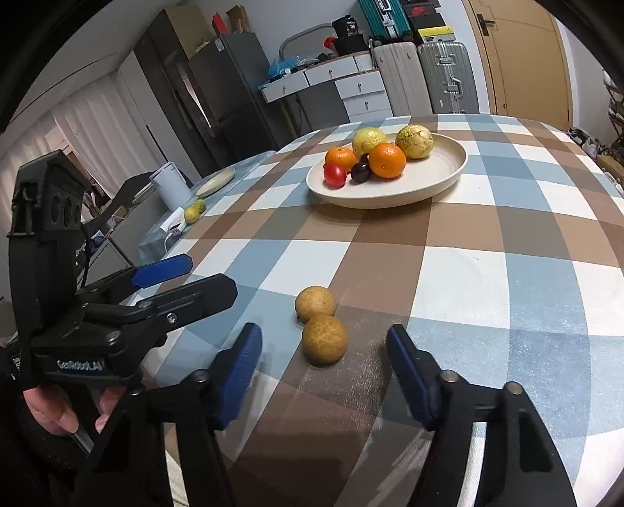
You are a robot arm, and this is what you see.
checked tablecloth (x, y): x=487, y=273
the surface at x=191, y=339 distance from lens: 0.195 m
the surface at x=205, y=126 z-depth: 2.054 m
